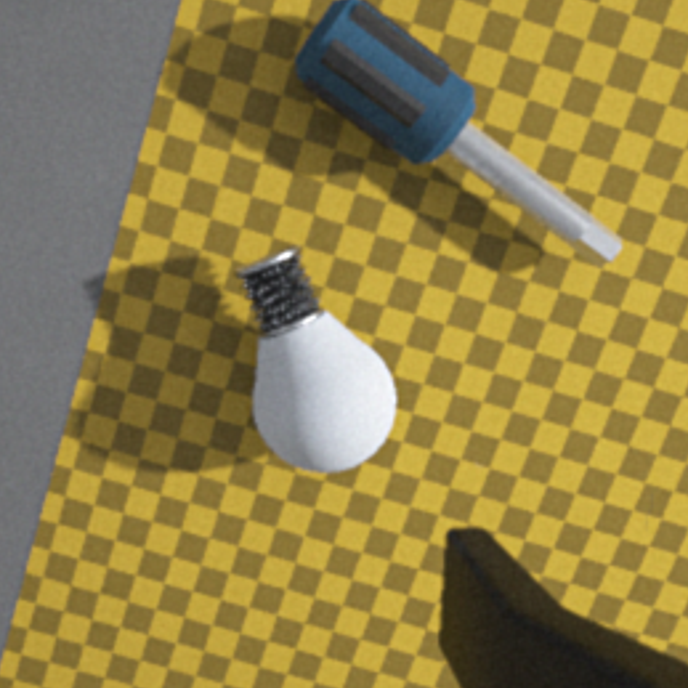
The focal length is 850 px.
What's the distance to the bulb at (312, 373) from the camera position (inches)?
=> 7.6 in
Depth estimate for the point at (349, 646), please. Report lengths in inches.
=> 9.4 in
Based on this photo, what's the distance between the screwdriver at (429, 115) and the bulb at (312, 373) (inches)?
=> 2.5 in
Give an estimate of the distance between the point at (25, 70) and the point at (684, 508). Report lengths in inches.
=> 8.1 in
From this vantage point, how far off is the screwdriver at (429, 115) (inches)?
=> 7.8 in
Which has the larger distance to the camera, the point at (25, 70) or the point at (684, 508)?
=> The point at (684, 508)
